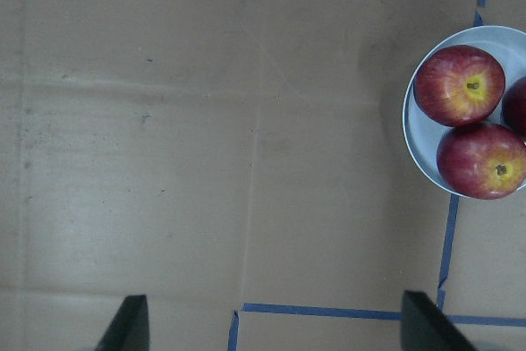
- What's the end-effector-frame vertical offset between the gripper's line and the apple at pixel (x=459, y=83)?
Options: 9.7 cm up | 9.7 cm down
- 9.7 cm up
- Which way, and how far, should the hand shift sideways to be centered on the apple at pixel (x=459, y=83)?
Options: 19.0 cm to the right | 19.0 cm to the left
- 19.0 cm to the right
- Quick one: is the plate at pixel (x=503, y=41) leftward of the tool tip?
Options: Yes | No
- No
